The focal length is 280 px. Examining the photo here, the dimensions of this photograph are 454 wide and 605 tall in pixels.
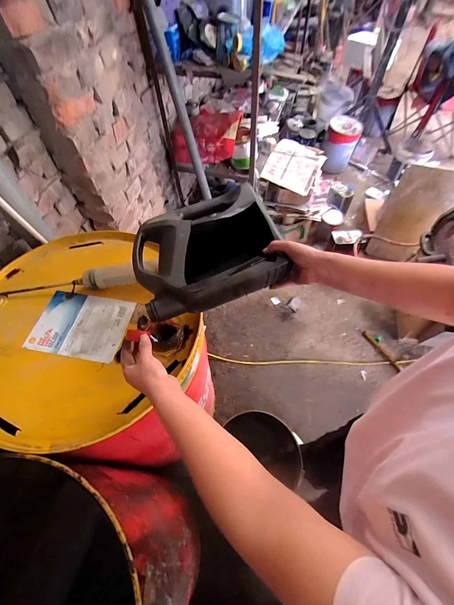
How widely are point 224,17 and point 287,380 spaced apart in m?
1.54

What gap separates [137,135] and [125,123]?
3.60 inches

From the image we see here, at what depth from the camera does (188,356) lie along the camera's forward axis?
0.62 metres

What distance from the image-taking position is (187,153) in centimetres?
138.5

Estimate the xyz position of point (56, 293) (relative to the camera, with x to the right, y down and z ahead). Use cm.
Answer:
(-42.5, -2.2, 69.2)

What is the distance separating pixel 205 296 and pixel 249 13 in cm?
158.1

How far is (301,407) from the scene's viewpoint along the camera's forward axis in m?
1.37

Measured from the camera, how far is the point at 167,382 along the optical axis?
1.437ft

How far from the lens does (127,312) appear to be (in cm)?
67.8

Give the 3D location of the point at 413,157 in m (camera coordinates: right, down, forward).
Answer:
(1.364, -1.056, 2.030)

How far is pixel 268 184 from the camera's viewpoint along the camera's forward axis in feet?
5.24

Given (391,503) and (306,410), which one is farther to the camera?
(306,410)

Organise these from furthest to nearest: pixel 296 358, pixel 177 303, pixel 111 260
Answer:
pixel 296 358 > pixel 111 260 > pixel 177 303

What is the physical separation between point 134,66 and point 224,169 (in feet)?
1.84

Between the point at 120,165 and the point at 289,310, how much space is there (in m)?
1.10

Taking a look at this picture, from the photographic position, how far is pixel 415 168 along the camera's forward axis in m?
1.48

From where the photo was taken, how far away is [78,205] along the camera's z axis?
3.286ft

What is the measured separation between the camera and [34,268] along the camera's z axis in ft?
2.35

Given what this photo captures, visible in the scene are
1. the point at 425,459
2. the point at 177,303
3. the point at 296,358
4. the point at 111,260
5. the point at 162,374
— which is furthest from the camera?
the point at 296,358

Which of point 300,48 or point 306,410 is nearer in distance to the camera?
point 306,410

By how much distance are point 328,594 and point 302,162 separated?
1.67m

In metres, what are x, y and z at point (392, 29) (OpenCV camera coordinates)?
(1.153, -1.907, 1.943)

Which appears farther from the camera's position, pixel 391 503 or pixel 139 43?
pixel 139 43
